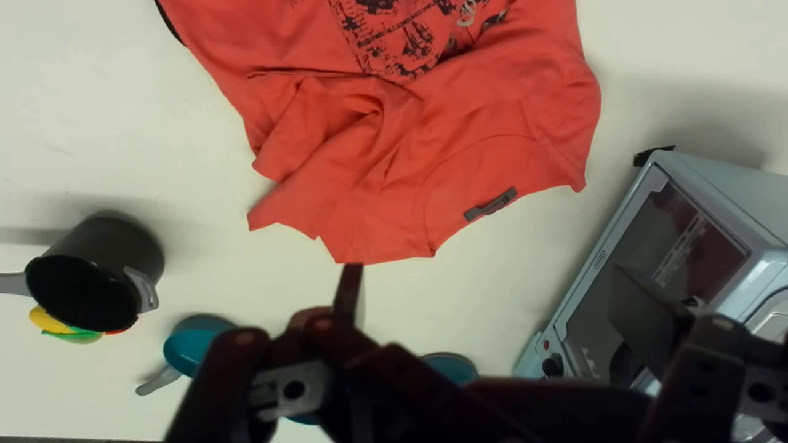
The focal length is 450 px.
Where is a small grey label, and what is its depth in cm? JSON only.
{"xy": [477, 211], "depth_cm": 52.8}
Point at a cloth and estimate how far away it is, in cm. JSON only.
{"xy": [414, 102], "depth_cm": 43.7}
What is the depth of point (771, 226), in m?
0.361
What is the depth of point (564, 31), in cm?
42.0
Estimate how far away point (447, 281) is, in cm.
60.7
